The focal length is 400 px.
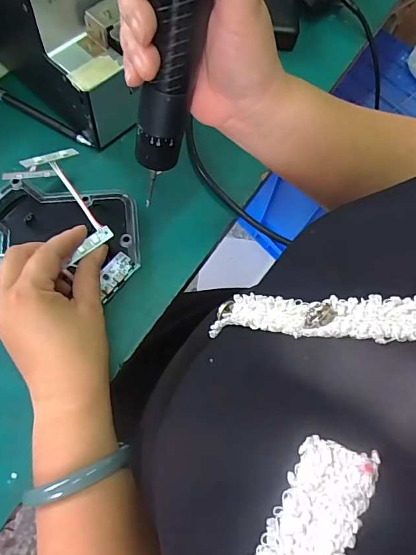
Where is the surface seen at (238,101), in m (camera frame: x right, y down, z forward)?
(0.019, -0.114, 0.257)

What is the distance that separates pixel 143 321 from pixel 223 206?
0.458 ft

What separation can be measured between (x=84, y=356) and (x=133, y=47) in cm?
19.2

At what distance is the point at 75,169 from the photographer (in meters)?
0.393

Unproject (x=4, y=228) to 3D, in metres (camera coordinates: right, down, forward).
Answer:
(-0.189, -0.046, 0.363)

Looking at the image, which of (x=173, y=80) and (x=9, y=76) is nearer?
(x=173, y=80)

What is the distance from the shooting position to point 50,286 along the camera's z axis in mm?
270

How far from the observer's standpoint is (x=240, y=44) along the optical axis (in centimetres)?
22.4

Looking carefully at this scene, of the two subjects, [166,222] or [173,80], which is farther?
[166,222]

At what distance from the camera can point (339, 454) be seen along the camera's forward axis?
0.138 metres

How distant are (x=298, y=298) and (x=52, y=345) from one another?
156mm

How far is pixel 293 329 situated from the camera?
0.193 metres

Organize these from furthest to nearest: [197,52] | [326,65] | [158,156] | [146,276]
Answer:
[326,65], [146,276], [158,156], [197,52]

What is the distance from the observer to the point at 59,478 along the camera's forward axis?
0.785 ft

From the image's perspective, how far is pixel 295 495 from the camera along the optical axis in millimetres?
136

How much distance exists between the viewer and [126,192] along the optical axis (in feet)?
1.259

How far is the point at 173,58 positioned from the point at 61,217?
193 millimetres

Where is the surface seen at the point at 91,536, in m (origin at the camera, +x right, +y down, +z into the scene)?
(-0.067, 0.148, 0.231)

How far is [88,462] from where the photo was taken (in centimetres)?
24.6

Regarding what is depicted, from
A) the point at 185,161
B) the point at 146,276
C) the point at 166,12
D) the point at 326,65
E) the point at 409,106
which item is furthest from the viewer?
the point at 409,106

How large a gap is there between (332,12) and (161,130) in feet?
1.251

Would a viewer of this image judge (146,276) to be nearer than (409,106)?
Yes

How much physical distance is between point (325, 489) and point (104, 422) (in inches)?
6.60
